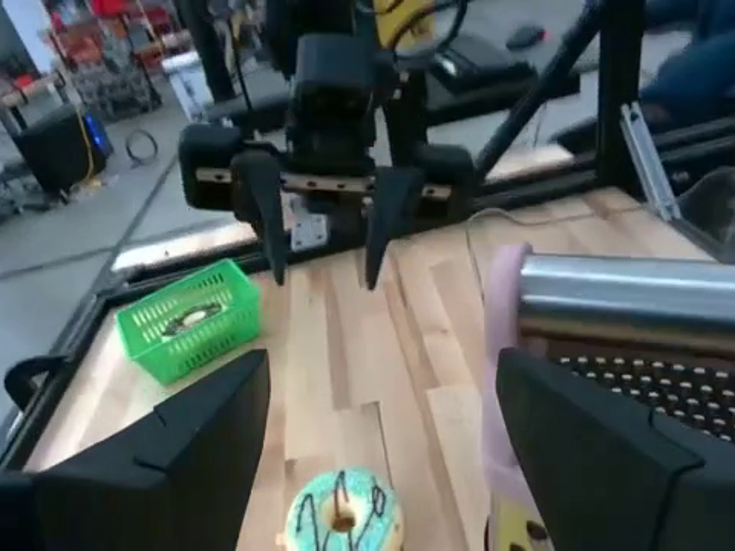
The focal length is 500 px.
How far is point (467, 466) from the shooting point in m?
0.38

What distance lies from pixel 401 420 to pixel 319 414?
3.07 inches

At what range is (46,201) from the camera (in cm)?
382.4

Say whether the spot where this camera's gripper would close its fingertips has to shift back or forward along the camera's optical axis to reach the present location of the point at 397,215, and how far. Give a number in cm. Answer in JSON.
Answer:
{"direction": "forward", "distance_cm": 19.6}

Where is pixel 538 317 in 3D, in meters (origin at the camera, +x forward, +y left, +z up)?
(0.147, -0.049, -0.012)

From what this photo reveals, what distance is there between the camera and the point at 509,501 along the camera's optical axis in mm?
159

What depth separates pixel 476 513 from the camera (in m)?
0.35

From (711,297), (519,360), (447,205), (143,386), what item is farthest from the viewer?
(143,386)

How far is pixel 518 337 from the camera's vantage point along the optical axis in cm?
15.1

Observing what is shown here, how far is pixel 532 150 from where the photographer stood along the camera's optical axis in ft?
2.63

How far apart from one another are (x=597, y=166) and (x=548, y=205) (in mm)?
87

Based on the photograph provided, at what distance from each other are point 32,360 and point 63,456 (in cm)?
14.7

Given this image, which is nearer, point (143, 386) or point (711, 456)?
point (711, 456)

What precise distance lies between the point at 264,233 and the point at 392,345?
242mm

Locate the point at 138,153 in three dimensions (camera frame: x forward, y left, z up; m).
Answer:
(4.598, 2.178, 1.158)

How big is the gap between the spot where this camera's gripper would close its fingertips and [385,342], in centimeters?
41.3

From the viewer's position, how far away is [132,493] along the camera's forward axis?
0.05 m

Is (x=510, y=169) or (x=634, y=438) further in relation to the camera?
(x=510, y=169)

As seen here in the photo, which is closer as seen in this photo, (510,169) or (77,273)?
(510,169)

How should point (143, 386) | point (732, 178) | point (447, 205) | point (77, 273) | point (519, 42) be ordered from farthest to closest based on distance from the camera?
1. point (77, 273)
2. point (519, 42)
3. point (143, 386)
4. point (732, 178)
5. point (447, 205)

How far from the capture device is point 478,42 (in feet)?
3.69

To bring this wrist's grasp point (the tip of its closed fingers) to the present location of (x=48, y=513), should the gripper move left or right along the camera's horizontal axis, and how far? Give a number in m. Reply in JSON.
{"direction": "left", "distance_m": 0.028}

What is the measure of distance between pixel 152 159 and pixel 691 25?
4099 mm

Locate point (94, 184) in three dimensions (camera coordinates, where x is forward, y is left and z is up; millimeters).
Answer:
(4145, 2360, 787)

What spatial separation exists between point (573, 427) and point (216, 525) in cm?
5.8

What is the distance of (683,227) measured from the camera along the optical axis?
0.57 meters

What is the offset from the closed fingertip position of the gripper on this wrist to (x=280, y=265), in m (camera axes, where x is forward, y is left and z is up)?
(0.181, 0.055, 0.026)
